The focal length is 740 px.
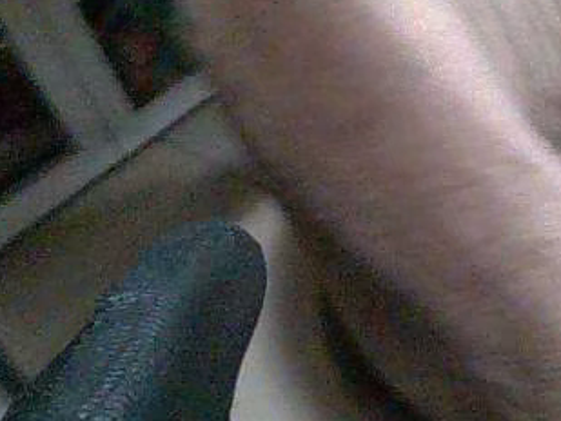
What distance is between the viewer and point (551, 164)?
403 millimetres

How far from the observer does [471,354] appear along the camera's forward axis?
1.199ft

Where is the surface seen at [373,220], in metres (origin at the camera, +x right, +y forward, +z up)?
(0.047, 0.376, -0.005)

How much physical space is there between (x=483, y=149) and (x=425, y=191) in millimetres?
41

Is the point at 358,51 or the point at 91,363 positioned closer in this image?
the point at 91,363

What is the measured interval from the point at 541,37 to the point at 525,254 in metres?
0.364

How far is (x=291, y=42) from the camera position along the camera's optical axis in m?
0.426

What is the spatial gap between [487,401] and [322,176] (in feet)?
0.510

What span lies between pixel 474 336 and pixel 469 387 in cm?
6.2

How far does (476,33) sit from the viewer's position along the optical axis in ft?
1.923

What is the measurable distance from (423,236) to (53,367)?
1.010 ft

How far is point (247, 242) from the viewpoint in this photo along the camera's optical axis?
0.325 feet

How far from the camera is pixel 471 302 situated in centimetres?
35.6

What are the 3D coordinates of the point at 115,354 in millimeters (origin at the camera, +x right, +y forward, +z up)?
(-15, 71, -13)

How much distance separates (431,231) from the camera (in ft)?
1.194

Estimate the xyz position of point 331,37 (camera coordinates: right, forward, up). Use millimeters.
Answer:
(29, 418, 97)

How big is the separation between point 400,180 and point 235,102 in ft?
0.384

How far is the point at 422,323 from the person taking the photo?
0.382 metres

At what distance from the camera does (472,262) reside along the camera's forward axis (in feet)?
1.170
